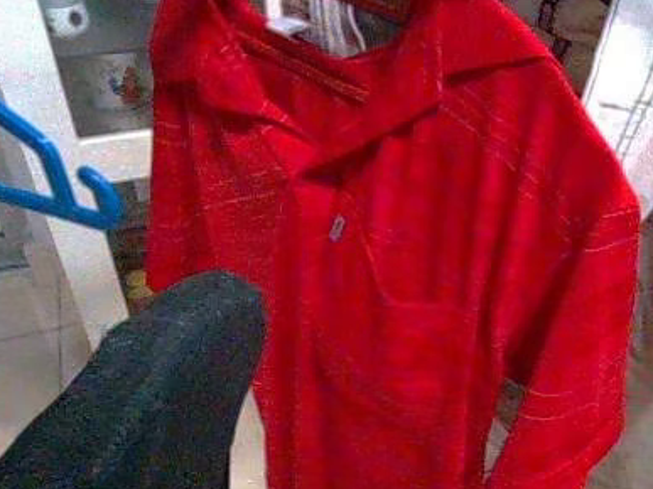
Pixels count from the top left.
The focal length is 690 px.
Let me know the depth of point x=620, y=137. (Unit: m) approx. 0.324 m
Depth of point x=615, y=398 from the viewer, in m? approx. 0.363 m
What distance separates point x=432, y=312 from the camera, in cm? approx. 37.9 cm
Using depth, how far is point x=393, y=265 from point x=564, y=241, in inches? approx. 4.0 in
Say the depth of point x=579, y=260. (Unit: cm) approx. 31.5 cm
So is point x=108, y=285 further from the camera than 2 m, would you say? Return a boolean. false
